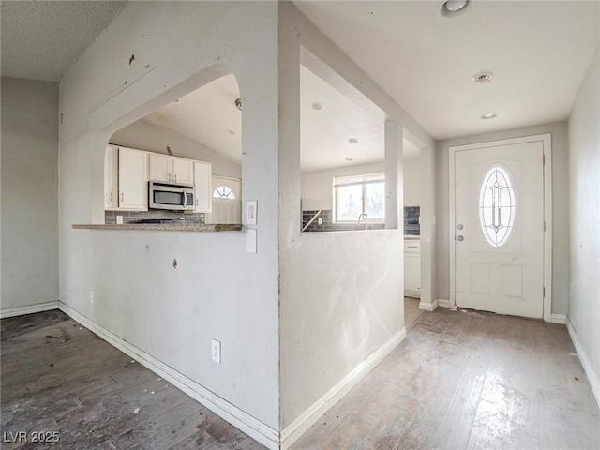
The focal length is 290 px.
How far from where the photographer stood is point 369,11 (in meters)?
1.64

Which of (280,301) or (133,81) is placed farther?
(133,81)

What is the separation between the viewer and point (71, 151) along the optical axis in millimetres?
3377

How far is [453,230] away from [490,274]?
69cm

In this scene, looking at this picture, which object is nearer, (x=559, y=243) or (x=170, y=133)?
(x=559, y=243)

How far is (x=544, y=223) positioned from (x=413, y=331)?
1985 millimetres

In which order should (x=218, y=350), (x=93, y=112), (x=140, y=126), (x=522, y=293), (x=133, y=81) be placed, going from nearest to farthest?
(x=218, y=350), (x=133, y=81), (x=93, y=112), (x=522, y=293), (x=140, y=126)

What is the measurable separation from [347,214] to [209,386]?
167 inches

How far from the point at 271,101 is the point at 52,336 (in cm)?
315

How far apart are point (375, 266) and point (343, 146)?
266 cm

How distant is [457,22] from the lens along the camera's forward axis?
171 cm

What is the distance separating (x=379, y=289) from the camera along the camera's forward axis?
2383 millimetres

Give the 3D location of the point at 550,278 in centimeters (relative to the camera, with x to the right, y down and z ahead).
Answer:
(285, 61, 328)

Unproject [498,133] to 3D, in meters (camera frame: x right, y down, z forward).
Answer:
(2.45, -1.13, 3.57)

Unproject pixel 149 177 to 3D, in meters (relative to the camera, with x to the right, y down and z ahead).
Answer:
(-2.13, -0.67, 4.08)

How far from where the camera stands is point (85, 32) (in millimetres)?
2773

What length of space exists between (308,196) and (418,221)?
2178mm

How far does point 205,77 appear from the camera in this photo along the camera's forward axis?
186 cm

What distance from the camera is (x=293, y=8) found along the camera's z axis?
154cm

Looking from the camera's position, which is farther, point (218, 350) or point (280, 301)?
point (218, 350)

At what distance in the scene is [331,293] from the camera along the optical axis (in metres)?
1.80

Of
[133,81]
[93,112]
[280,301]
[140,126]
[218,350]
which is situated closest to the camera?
[280,301]

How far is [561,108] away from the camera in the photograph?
9.40 feet
